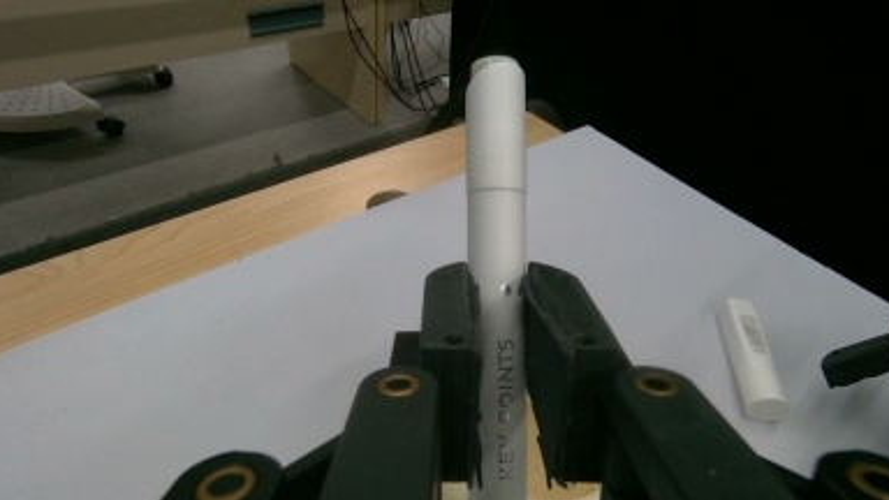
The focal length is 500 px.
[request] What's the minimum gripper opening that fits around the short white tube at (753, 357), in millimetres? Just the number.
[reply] 22
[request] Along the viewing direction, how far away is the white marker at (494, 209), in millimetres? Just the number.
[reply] 90
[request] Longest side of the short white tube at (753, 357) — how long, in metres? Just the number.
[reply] 0.088
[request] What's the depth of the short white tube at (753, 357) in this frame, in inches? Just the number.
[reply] 12.7
